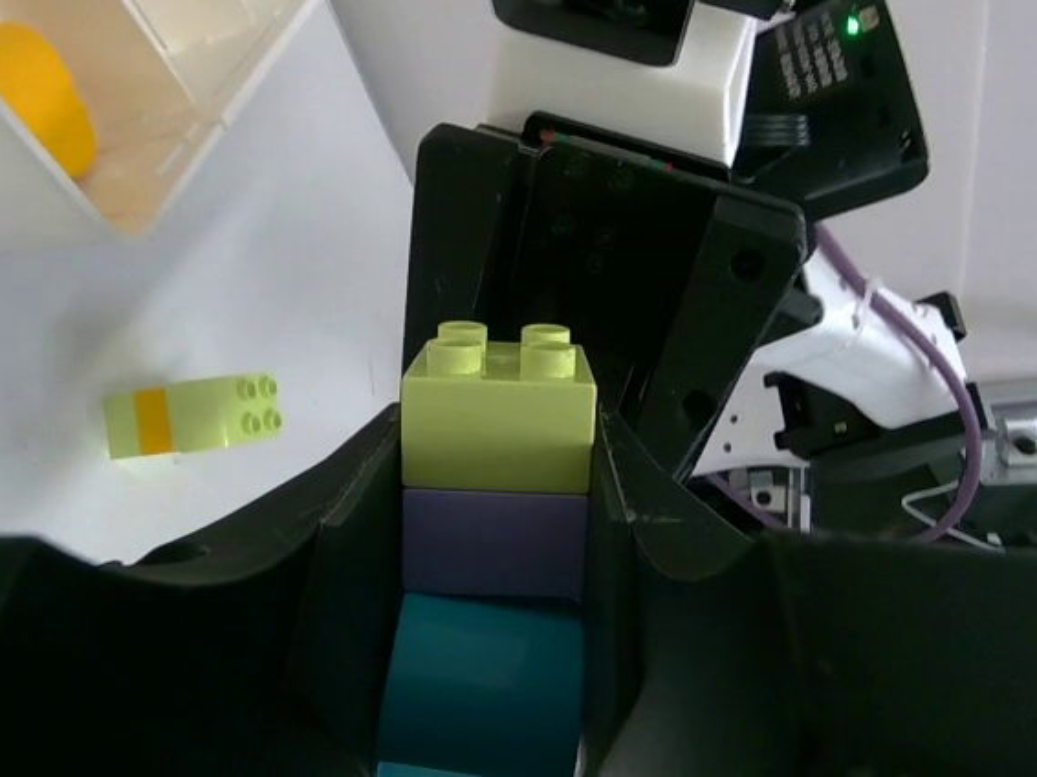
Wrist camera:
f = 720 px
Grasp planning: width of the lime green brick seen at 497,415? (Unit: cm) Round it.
The physical width of the lime green brick seen at 497,415 comes out to 3 cm.

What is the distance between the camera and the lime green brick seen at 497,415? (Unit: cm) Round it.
The lime green brick seen at 497,415 lies at roughly 12 cm from the camera.

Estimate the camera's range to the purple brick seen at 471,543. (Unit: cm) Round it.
Along the camera's viewing axis, the purple brick seen at 471,543 is 12 cm out.

